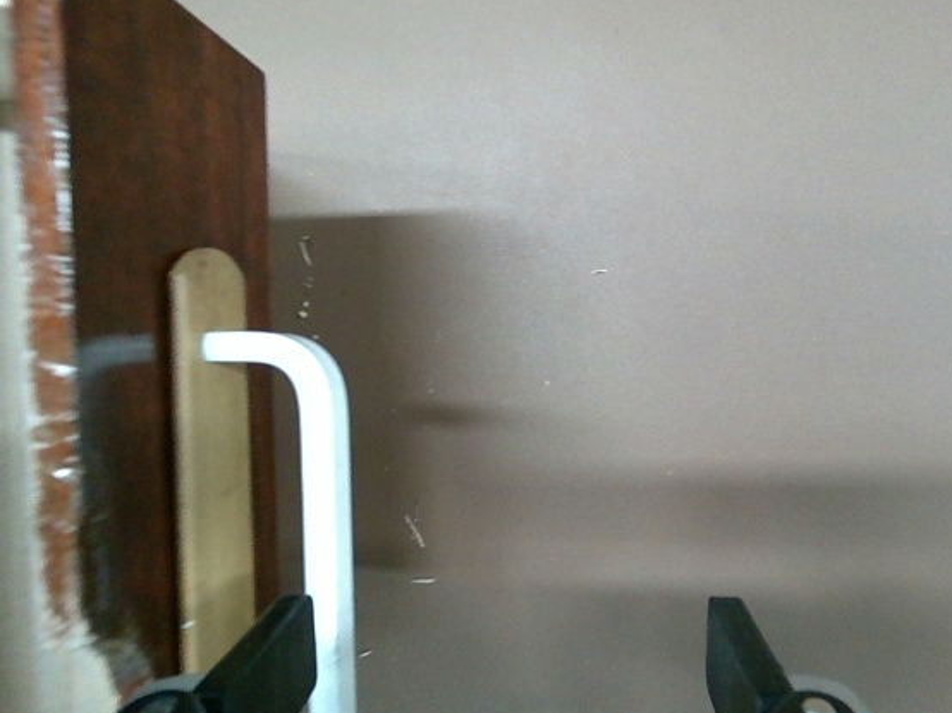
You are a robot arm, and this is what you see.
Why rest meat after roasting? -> Resting lets the juices settle back through the meat so it stays moist when cut.
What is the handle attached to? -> It is attached to a tan plate on the dark brown wooden panel.
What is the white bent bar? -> It is a handle.
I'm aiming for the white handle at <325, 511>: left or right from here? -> Left.
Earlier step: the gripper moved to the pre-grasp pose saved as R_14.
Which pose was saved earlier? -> R_14
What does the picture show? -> A robot gripper's two dark fingers are near a dark brown wooden panel with a white handle on a beige plate, in front of a plain greyish surface with small bits of debris.
